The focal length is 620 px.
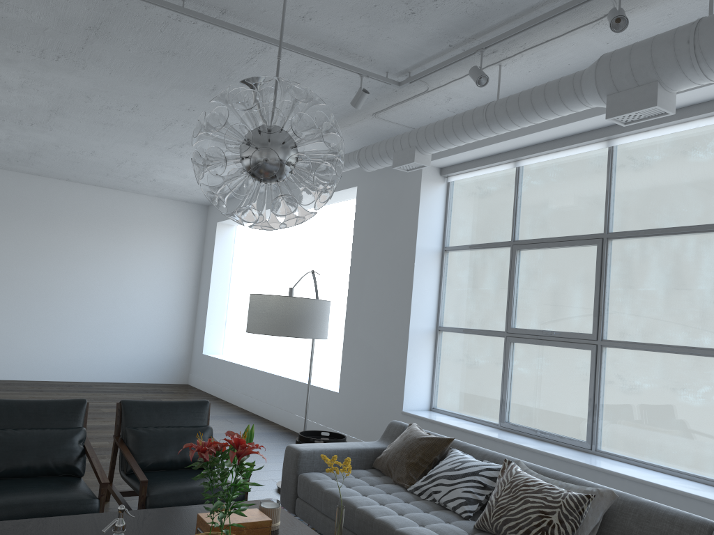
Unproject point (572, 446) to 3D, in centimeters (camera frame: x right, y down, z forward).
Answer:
(157, 130, 450)

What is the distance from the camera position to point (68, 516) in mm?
2730

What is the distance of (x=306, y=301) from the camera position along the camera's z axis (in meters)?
3.10

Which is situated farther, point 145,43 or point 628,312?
point 628,312

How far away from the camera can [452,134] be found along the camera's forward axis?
4490 mm

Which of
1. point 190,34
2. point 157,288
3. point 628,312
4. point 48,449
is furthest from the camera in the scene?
point 628,312

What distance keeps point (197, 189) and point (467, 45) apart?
261 inches

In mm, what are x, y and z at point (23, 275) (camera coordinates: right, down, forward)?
(-5219, 125, 9673)

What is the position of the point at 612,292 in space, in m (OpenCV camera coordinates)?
(6.93, 0.67, 16.77)

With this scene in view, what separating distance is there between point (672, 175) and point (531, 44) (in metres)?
16.6

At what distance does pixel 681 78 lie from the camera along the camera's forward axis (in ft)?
10.0

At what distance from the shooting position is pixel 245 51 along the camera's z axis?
14.6 ft

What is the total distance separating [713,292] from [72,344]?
53.0 ft

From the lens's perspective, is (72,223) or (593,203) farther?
(593,203)

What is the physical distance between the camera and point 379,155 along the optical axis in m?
5.27

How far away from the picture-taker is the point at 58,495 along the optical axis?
3.28 m

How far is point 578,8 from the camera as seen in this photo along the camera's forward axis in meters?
3.47

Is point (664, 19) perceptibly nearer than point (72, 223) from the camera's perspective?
Yes

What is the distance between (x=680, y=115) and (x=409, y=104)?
2078 mm

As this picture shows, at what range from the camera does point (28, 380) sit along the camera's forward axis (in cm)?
967

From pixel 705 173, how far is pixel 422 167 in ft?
54.9

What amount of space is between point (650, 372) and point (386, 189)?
1373 centimetres

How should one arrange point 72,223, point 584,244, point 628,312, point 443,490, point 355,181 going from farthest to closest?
point 628,312 > point 72,223 > point 355,181 > point 584,244 > point 443,490
